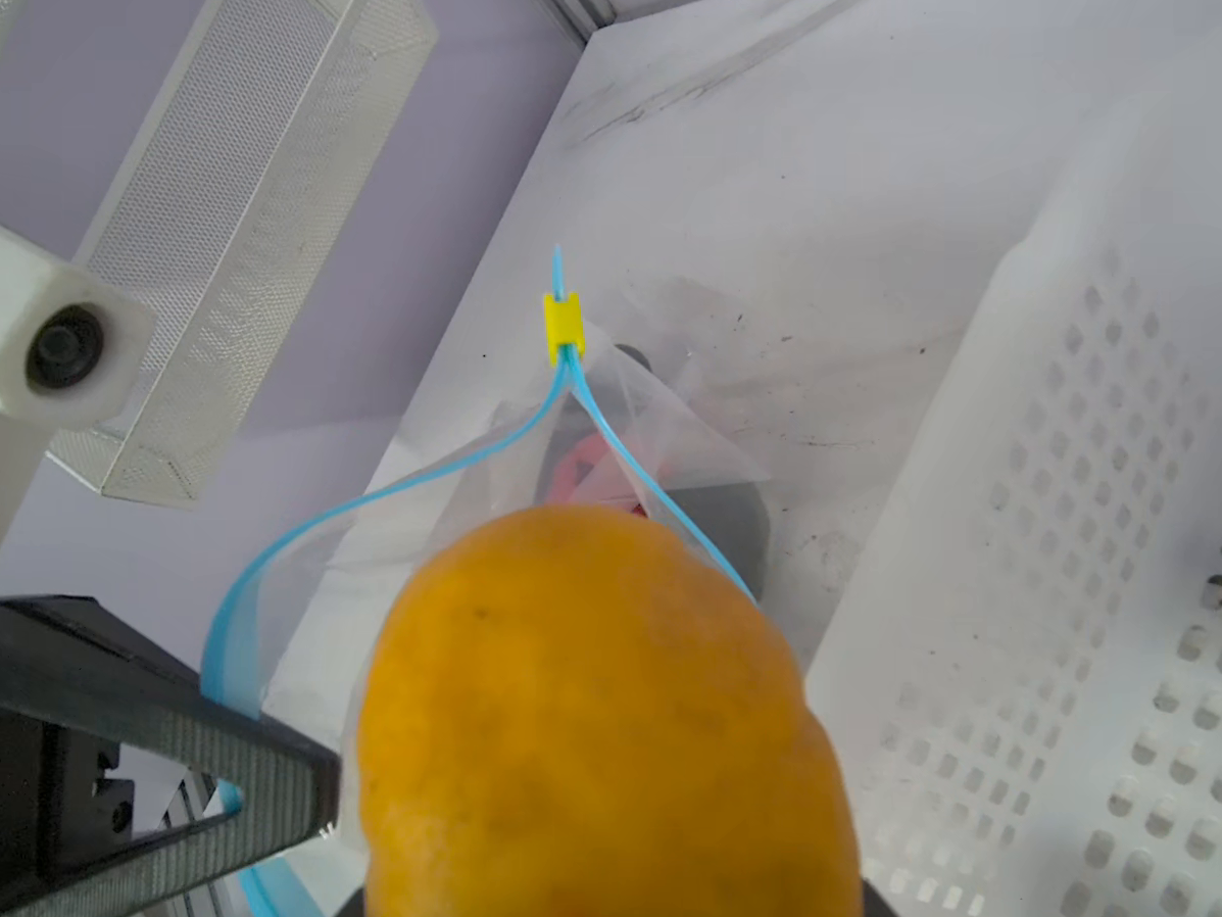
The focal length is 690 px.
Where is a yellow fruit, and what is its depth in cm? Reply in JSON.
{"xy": [614, 888], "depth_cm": 6.5}
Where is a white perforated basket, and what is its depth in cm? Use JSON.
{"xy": [260, 63], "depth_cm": 46.3}
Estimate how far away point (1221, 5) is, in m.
0.27
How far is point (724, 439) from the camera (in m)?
0.35
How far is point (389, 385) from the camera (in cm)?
61.6
